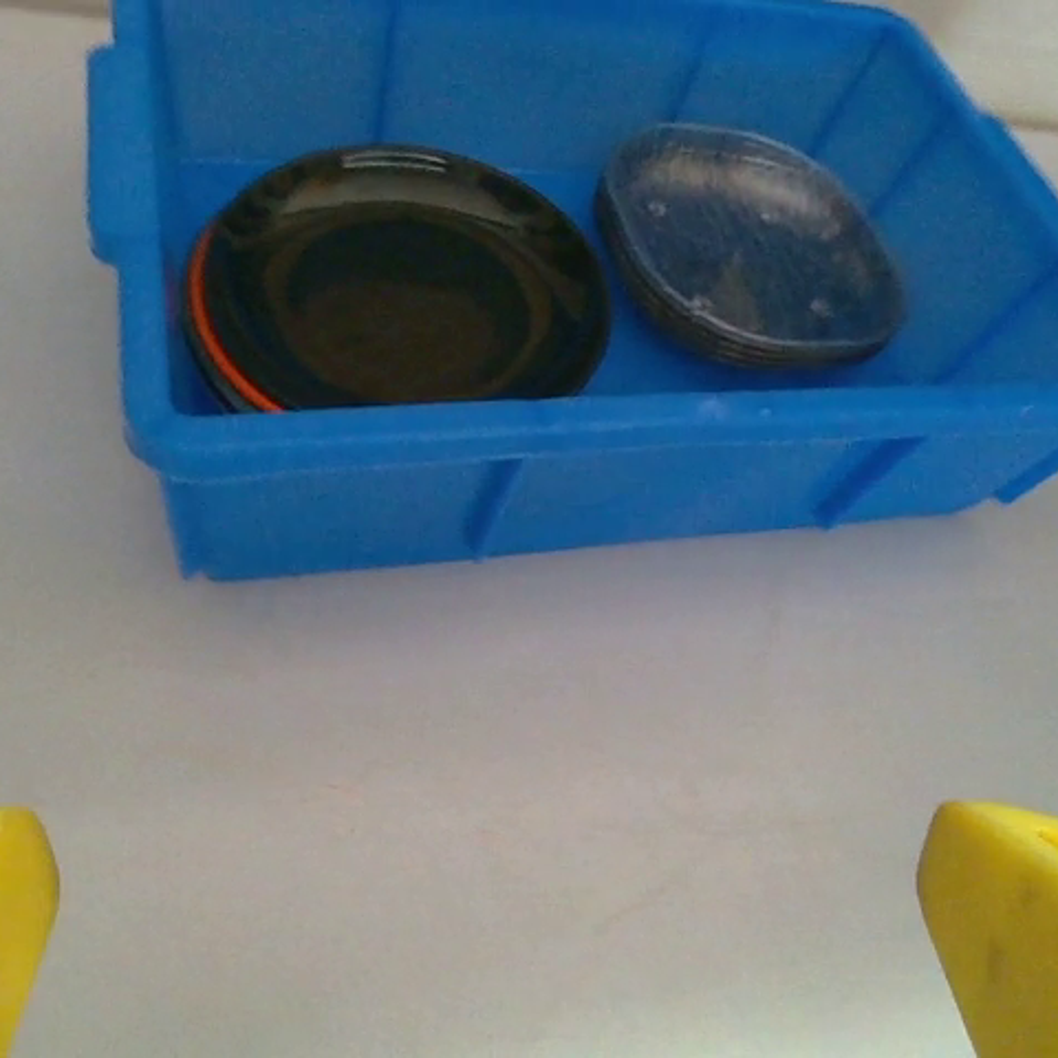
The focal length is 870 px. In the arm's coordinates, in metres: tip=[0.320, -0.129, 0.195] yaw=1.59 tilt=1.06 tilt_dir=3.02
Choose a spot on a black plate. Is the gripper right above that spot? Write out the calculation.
Black plate: pixel (393, 276)
Spot straight below the gripper: (339, 1005)
Gap right in the picture ≈ -0.002 m
Gap up in the picture ≈ 0.246 m
Picture right, in the arm's axes = (cos(yaw), sin(yaw)) = (cos(1.59), sin(1.59)) = (-0.019, 1.000)
Picture up, in the arm's axes = (-sin(yaw), cos(yaw)) = (-1.000, -0.019)
Move = gap right × picture right + gap up × picture up = -0.002 × (-0.019, 1.000) + 0.246 × (-1.000, -0.019) = (-0.246, -0.007) m
New position = tip + move = (0.320, -0.129) + (-0.246, -0.007) = (0.074, -0.136) m
Distance to move = √((-0.246)² + (-0.007)²) = 0.246 m
Lined up (within 0.02 m)? 0.246 ≥ 0.02, so no
